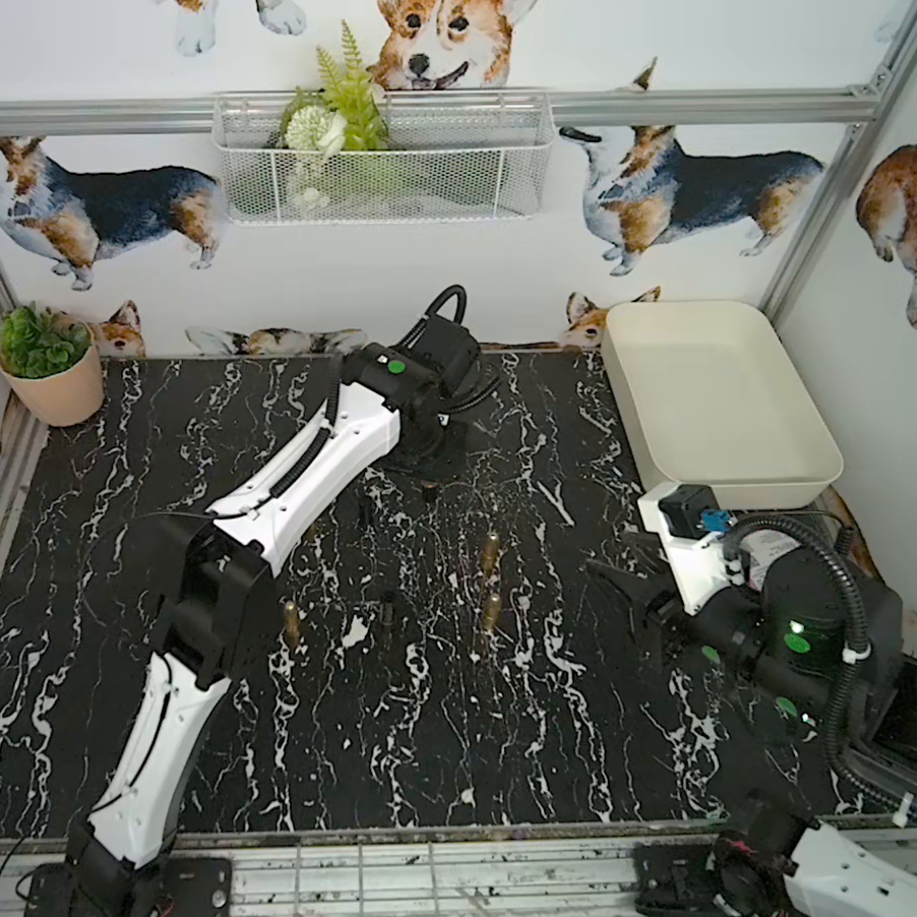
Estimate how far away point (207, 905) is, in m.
0.750
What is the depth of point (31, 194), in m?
1.039
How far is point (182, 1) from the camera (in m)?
0.860
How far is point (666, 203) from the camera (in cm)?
108.2
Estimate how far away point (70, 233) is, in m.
1.090
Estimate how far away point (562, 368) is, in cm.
123.4
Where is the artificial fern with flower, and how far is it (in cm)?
(340, 116), 83.3 cm
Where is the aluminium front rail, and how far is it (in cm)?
(554, 900), 75.7 cm
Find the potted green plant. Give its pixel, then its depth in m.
(50, 356), 1.055 m
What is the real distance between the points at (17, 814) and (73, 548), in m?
0.325
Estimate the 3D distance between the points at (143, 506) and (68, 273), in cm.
37.7
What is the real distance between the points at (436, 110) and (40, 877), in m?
0.946
